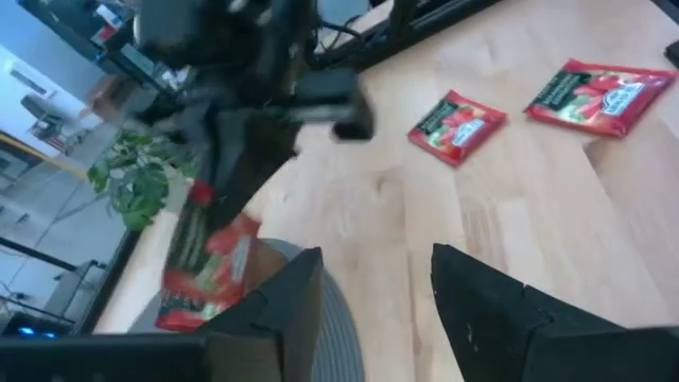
- Hey, is the red tea packet located at column 204, row 274 within 0.3 meters of your fingertips right now? Reply YES or NO.
- YES
- lateral/vertical alignment correction for the red strawberry packet located at column 595, row 97
Use a full sentence.
- Getting the TCP in line with the red strawberry packet located at column 595, row 97 takes 0.181 meters to the right and 0.037 meters up.
- how much further forward from the gripper tips to the red strawberry packet located at column 595, row 97
Use a full sentence.
- Counting only the direction the gripper points, the red strawberry packet located at column 595, row 97 is ahead of the jaw tips by 0.172 meters.
